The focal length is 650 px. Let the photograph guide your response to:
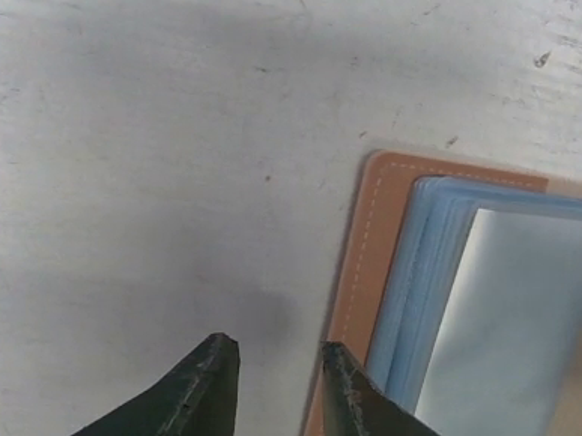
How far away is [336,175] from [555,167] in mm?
69

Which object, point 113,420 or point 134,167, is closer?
point 113,420

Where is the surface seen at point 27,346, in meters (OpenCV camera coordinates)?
(-0.066, 0.032, 0.162)

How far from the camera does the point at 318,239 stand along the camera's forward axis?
177 millimetres

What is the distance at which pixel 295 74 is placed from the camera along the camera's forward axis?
164 mm

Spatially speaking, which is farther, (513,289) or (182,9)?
(513,289)

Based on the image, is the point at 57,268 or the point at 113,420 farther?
the point at 57,268

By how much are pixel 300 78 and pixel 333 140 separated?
0.018m

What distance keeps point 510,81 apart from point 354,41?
47 mm

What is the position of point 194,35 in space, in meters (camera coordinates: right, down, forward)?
(-0.022, -0.042, 0.155)

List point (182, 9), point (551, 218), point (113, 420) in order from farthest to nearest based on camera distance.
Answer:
1. point (551, 218)
2. point (182, 9)
3. point (113, 420)

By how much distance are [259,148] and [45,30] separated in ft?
0.180

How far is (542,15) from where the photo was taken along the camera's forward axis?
17.9 centimetres

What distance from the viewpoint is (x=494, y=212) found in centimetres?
16.7

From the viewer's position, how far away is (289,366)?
0.606ft

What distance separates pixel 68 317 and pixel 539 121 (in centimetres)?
14.0

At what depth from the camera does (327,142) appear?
17.1 cm

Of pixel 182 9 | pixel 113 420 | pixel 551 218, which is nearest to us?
pixel 113 420

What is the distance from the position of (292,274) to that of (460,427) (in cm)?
6.9

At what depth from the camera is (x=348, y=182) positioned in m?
0.175

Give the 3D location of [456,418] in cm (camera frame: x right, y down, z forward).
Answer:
(4.9, 5.9, 18.6)

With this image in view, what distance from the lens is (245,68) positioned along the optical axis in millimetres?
160

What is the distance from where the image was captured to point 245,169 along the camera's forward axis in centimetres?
16.7
